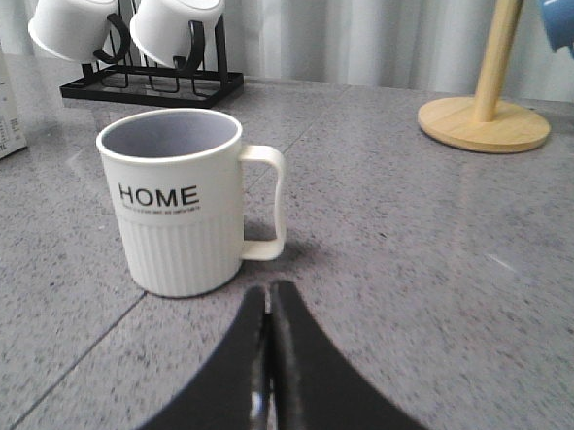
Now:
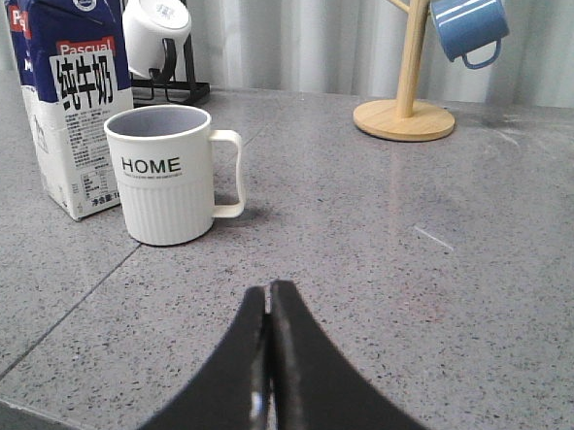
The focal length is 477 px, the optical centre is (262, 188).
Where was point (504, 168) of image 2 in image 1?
out of view
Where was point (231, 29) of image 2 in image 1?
[271, 10]
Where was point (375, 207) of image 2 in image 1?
[458, 248]
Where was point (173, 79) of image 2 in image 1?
[201, 68]
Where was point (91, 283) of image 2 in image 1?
[75, 353]
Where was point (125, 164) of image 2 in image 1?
[124, 193]
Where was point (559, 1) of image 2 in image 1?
out of view
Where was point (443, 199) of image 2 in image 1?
[551, 240]
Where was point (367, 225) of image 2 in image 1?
[451, 278]
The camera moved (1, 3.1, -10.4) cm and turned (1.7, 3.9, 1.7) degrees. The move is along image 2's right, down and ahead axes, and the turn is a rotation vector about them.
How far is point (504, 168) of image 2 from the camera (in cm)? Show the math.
In image 1: out of view, so can't triangulate
Depth ≈ 51.2 cm
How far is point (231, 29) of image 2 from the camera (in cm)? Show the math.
In image 1: (271, 10)
Lens distortion: small
With the camera's turn undone = (271, 10) rotated by (-1.7, -3.9, -1.7) degrees = (234, 26)
Parallax in x = 234 − 231 = 3 px, too small to triangulate
Depth ≈ 80.1 cm
